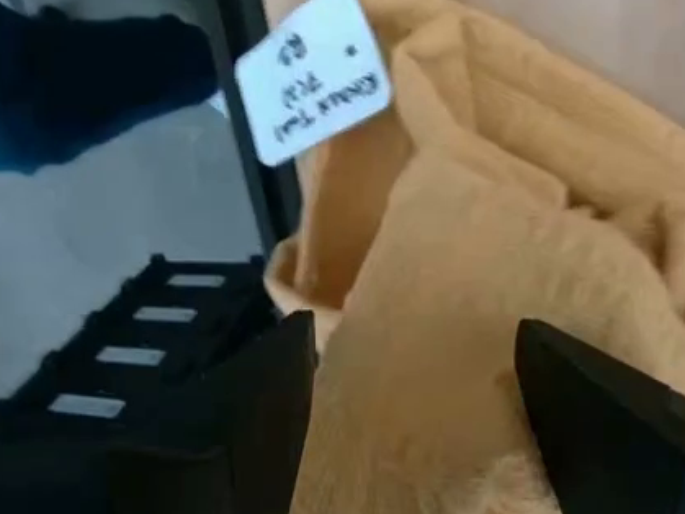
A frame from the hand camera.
What depth would a depth sensor at the camera report for pixel 380,288? In cm, please. roughly 11.4 cm
Check which of pixel 285,125 and pixel 8,210 is farther from the camera. pixel 8,210
Depth reading at pixel 156,208? In cm, please. roughly 121.1 cm
Give the depth of pixel 672,452 relative to the camera. In cm, please. roughly 5.9 cm
Find the distance between pixel 156,208 and pixel 285,125. In cm, please. roughly 113.5 cm
how far away is pixel 8,210 from pixel 537,126
In cm, please. roughly 148.1 cm
